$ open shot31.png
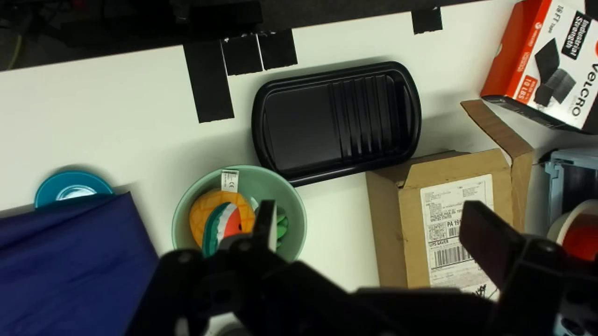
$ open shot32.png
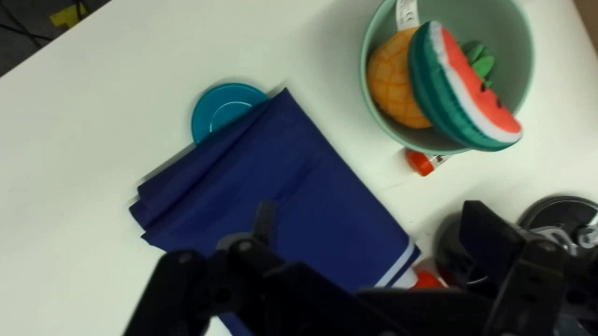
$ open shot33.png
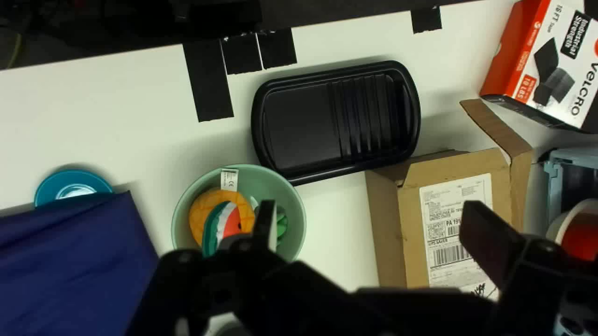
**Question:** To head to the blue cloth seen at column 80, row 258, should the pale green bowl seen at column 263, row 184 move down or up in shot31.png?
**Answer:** down

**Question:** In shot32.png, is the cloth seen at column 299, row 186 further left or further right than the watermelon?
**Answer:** left

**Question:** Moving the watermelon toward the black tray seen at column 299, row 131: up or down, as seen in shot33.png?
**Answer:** up

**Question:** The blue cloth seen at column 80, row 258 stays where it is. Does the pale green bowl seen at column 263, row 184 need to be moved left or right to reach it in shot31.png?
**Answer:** left

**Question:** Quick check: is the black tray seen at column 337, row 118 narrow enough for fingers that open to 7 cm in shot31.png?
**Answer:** Nope.

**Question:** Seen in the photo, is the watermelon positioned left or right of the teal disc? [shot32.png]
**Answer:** right

